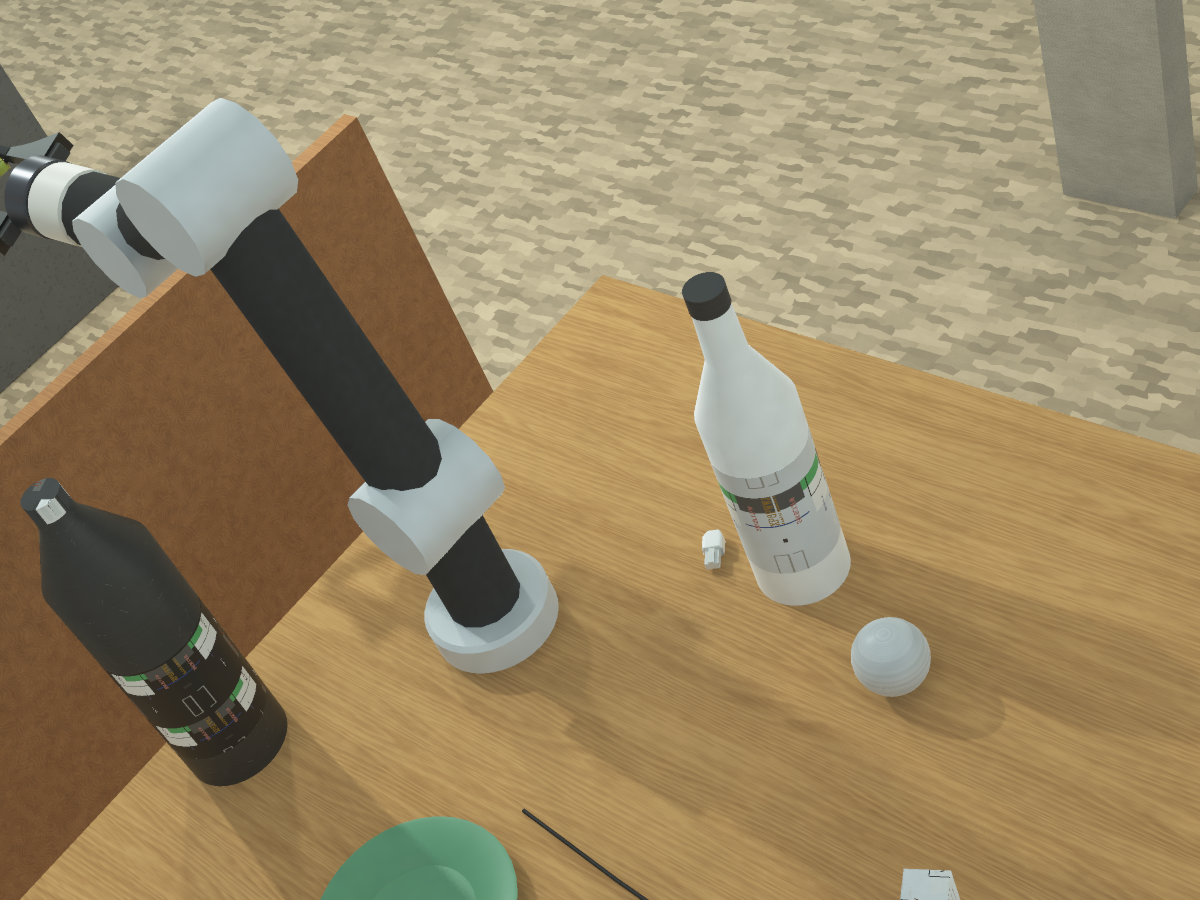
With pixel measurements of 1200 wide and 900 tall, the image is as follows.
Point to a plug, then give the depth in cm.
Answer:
(713,548), 137.2 cm

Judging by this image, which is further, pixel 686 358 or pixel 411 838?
pixel 686 358

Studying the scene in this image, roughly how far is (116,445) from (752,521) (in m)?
0.726

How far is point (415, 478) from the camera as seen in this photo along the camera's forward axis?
1.251 meters

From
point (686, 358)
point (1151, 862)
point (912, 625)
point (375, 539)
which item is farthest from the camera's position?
point (686, 358)

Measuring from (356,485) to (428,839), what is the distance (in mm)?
737

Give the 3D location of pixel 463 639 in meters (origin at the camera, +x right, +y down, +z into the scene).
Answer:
(-0.108, 0.151, 1.357)

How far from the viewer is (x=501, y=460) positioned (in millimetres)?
1539

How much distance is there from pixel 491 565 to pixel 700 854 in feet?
0.922

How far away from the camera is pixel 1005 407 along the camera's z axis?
139.5 cm

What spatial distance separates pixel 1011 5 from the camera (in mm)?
2923

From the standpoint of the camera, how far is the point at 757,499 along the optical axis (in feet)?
4.056

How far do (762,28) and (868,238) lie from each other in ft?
2.196

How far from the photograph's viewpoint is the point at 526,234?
9.528 ft

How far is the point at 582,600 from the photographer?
1.394m

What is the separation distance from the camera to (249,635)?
6.186ft

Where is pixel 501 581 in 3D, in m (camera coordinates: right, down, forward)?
(-0.078, 0.104, 1.345)

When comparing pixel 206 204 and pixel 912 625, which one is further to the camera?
pixel 912 625
